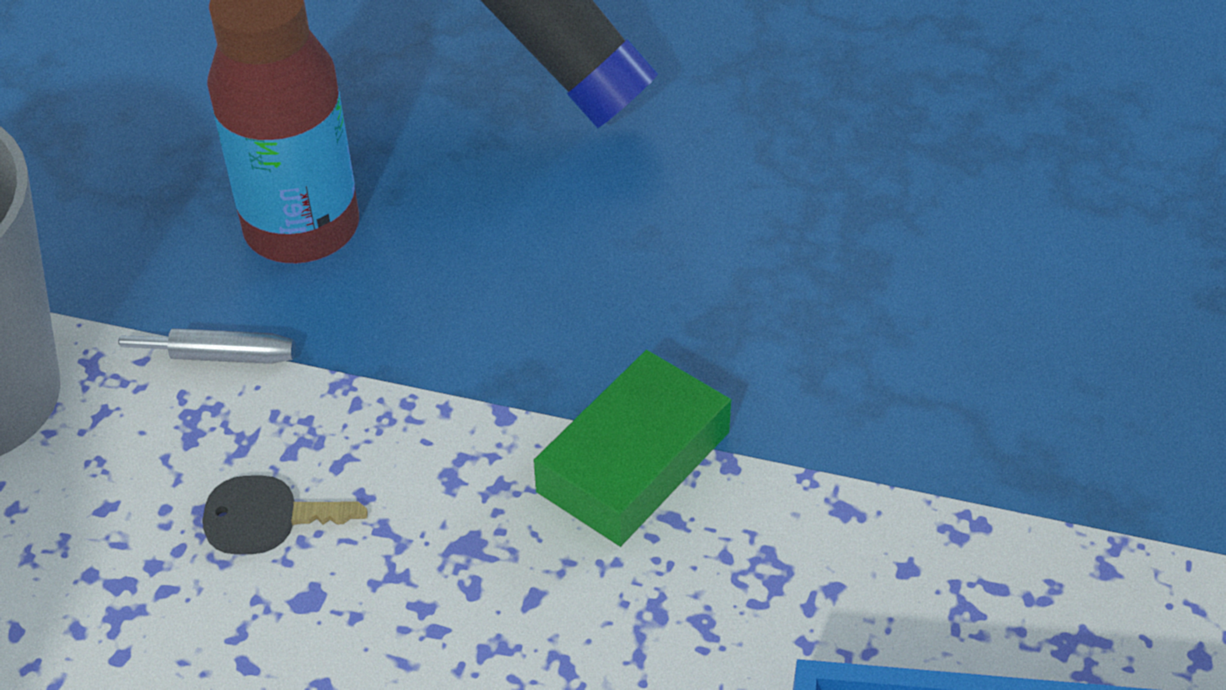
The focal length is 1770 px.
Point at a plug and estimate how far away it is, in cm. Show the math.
Position in the image: (218, 346)
Edges: (118, 341), (294, 349)
Size in the image = sqrt((294 - 118)**2 + (349 - 341)**2) = 176 px
Physical size ~ 6.0 cm
Depth = focal length * physical size / size in the image = 1770 * 6.0 / 176 = 60.3 cm
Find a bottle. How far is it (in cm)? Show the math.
Position in the image: (281, 130)
Edges: (219, 137), (342, 117)
Size in the image = sqrt((342 - 219)**2 + (137 - 117)**2) = 125 px
Physical size ~ 4.1 cm
Depth = focal length * physical size / size in the image = 1770 * 4.1 / 125 = 58.1 cm
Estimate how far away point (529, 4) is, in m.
0.629
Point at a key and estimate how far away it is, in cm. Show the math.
Position in the image: (264, 514)
Edges: (202, 516), (367, 510)
Size in the image = sqrt((367 - 202)**2 + (516 - 510)**2) = 165 px
Physical size ~ 5.1 cm
Depth = focal length * physical size / size in the image = 1770 * 5.1 / 165 = 54.7 cm
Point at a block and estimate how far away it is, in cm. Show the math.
Position in the image: (632, 447)
Edges: (568, 512), (695, 378)
Size in the image = sqrt((695 - 568)**2 + (512 - 378)**2) = 185 px
Physical size ~ 5.9 cm
Depth = focal length * physical size / size in the image = 1770 * 5.9 / 185 = 56.4 cm
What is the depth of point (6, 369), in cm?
54.0
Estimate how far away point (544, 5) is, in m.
0.629
